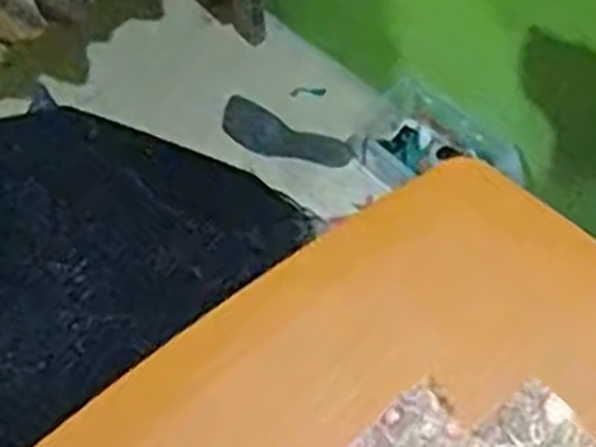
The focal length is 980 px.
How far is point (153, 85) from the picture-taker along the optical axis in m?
1.837

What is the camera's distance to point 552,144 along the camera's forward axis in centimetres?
151.8

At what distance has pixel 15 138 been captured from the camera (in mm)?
953

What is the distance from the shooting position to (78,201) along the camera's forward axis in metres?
0.927

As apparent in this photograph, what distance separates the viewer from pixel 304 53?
1.760 metres

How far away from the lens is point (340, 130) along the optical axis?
1.707 metres

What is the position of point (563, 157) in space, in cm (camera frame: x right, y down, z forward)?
(40.9, -10.4, 151.8)

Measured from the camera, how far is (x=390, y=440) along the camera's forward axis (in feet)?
2.011

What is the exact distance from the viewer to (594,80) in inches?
56.83

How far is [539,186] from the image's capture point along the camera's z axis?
1.555 meters
